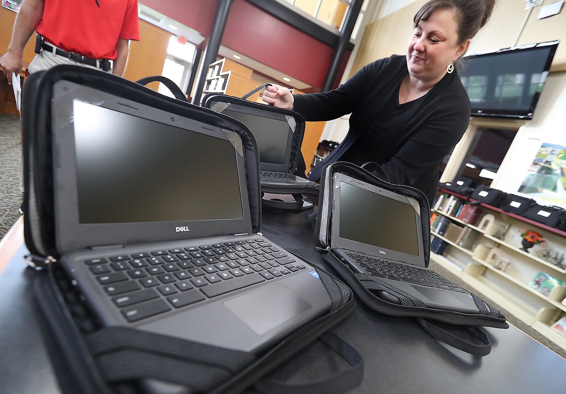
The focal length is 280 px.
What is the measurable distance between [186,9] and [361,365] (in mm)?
5587

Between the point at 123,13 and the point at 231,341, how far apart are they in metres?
2.09

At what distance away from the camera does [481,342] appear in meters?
0.53

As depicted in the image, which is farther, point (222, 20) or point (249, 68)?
point (249, 68)

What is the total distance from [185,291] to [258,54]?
18.9 feet

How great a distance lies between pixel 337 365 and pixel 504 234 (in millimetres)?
3570

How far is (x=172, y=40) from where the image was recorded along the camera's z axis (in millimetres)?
5812

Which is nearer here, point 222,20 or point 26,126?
point 26,126

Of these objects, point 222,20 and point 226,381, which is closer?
point 226,381

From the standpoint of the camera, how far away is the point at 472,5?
0.90m

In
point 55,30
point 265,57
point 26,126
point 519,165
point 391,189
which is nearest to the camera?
point 26,126

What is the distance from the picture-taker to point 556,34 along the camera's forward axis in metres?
2.87

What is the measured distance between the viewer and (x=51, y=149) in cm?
32

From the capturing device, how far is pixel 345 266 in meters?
0.57

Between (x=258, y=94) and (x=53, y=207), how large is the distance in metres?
5.01

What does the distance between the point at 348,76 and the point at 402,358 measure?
6.79 metres

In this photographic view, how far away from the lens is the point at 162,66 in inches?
186

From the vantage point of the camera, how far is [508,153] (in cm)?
311

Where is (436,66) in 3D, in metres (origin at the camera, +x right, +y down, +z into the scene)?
(0.53, -0.44, 0.96)

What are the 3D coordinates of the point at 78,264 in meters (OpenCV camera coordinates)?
(-0.22, 0.07, 0.30)

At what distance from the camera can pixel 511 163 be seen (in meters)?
3.08

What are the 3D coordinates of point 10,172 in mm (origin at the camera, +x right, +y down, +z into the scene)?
(-1792, -160, 1846)

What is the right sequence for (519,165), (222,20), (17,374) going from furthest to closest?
(222,20) → (519,165) → (17,374)
